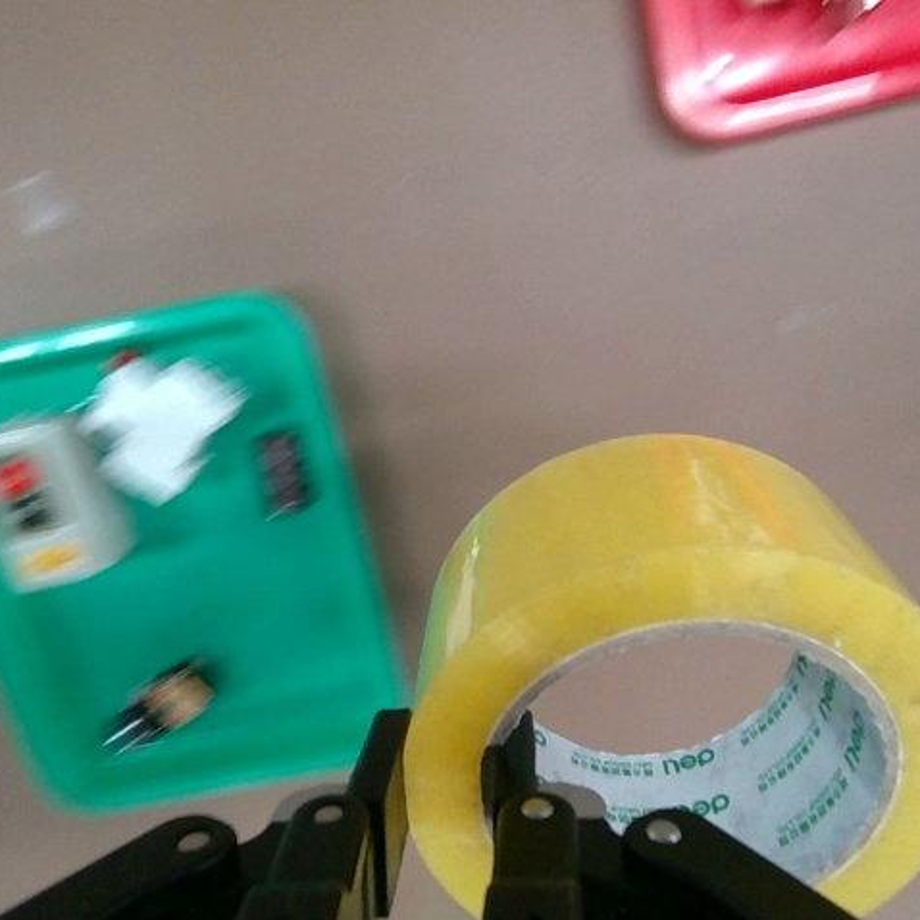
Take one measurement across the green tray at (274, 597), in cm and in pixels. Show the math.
True span ≈ 33.1 cm
Edges: (85, 326), (205, 792)
Span in pixels = √((205 - 85)² + (792 - 326)²) = 481 px
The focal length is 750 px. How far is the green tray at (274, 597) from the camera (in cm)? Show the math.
Depth = focal length × true span / span in pixels = 750 × 33.1 / 481 = 51.6 cm
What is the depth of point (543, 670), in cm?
12.8
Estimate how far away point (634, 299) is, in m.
0.47
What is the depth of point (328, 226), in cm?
44.9
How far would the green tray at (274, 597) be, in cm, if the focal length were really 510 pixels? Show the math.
Depth = focal length × true span / span in pixels = 510 × 33.1 / 481 = 35.1 cm
